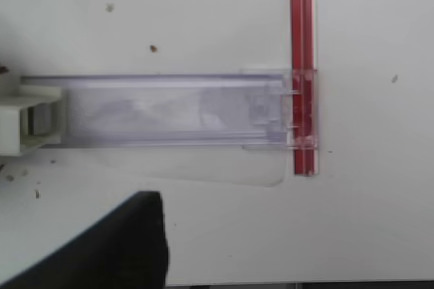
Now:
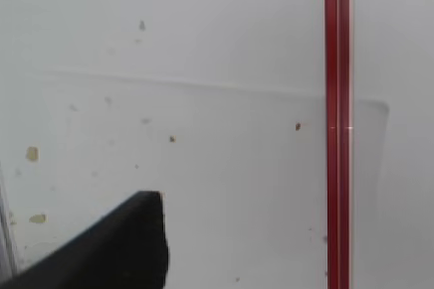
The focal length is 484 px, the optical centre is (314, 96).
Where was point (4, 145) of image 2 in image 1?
out of view
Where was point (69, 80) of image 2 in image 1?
out of view
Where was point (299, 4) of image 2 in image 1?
out of view
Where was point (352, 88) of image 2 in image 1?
out of view
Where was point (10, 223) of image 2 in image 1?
out of view
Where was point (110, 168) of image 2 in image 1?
out of view
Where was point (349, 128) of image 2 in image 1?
out of view
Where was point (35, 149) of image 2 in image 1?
out of view
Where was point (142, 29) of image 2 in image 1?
out of view
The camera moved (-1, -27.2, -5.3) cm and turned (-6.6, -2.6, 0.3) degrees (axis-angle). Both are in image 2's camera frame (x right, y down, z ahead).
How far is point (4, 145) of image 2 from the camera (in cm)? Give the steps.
Same point in image 1: out of view, so can't triangulate
Estimated depth ≈ 22.6 cm
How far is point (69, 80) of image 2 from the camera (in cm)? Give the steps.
Same point in image 1: out of view, so can't triangulate
Estimated depth ≈ 21.8 cm
